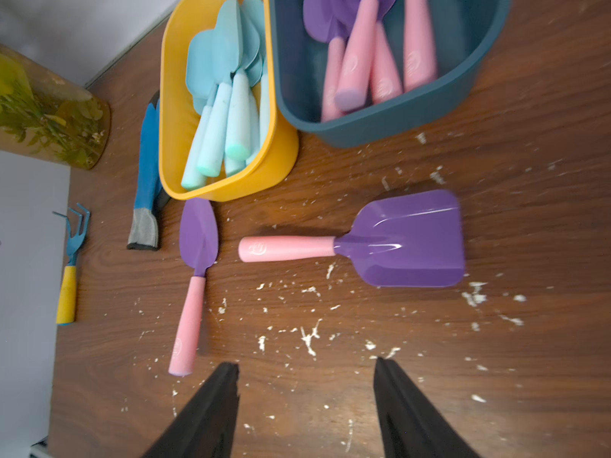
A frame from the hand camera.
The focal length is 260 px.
Which edge of the photo, left or right, is the yellow box at (192,18) nearer to?

Left

If the camera were level and pointing due south, would the yellow box at (192,18) be toward the east or west?

East

